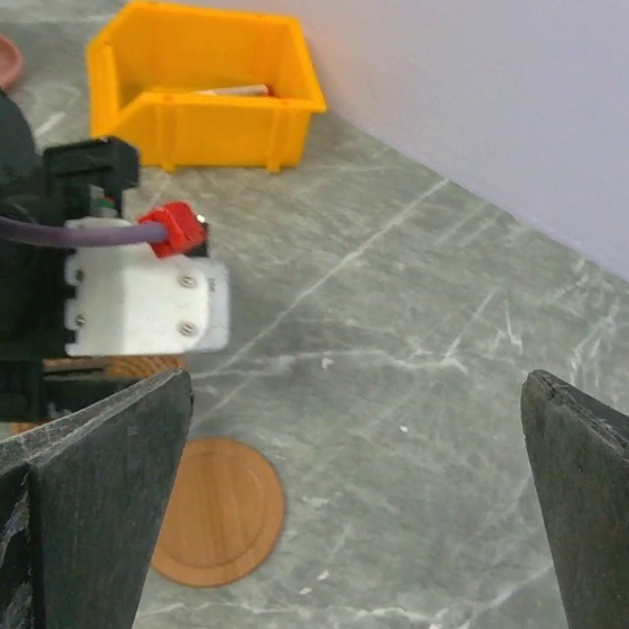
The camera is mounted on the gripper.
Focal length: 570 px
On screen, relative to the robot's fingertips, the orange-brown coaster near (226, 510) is lower.
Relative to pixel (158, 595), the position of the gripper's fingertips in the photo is higher.
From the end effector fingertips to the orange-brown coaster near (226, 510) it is 25 centimeters.
